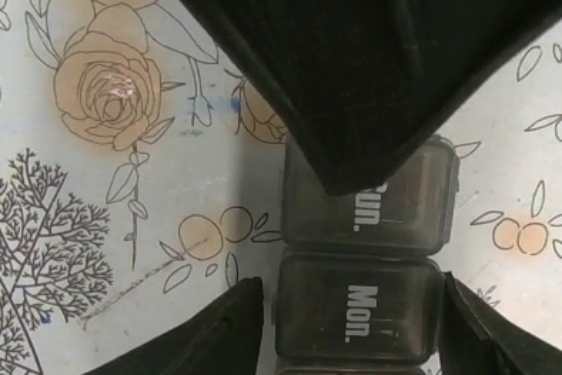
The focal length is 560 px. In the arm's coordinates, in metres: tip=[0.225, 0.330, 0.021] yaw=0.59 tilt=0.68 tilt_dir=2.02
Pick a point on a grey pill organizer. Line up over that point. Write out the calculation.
Grey pill organizer: pixel (358, 297)
Spot straight below the gripper: (349, 290)
Gap right in the image ~ 0.001 m
Gap up in the image ~ 0.004 m
Image right, in the arm's axes = (cos(yaw), sin(yaw)) = (cos(0.59), sin(0.59)) = (0.831, 0.556)
Image up, in the arm's axes = (-sin(yaw), cos(yaw)) = (-0.556, 0.831)
Move = gap right * image right + gap up * image up = 0.001 * (0.831, 0.556) + 0.004 * (-0.556, 0.831) = (-0.001, 0.004) m
Target = tip + move = (0.225, 0.330) + (-0.001, 0.004) = (0.224, 0.334) m
Distance to move = sqrt((-0.001)**2 + 0.004**2) = 0.004 m
Lined up to begin with (within 0.02 m)? 0.004 < 0.02, so yes
